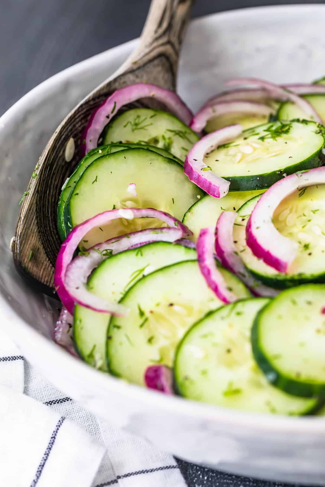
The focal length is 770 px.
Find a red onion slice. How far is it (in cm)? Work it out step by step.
Location: (99, 222)
Endpoints: (54, 284), (159, 211)
Size in the image = √((159 - 54)² + (284 - 211)²) = 128 px
Actual size ≈ 4.6 cm
Depth = focal length × actual size / size in the image = 770 × 4.6 / 128 = 27.7 cm
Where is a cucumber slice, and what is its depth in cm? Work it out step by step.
Location: (229, 364)
Endpoints: (192, 326), (295, 415)
Size in the image = √((295 - 192)² + (415 - 326)²) = 136 px
Actual size ≈ 4.0 cm
Depth = focal length × actual size / size in the image = 770 × 4.0 / 136 = 22.6 cm
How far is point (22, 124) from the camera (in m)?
0.31
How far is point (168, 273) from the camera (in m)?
0.25
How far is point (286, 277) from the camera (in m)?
0.25
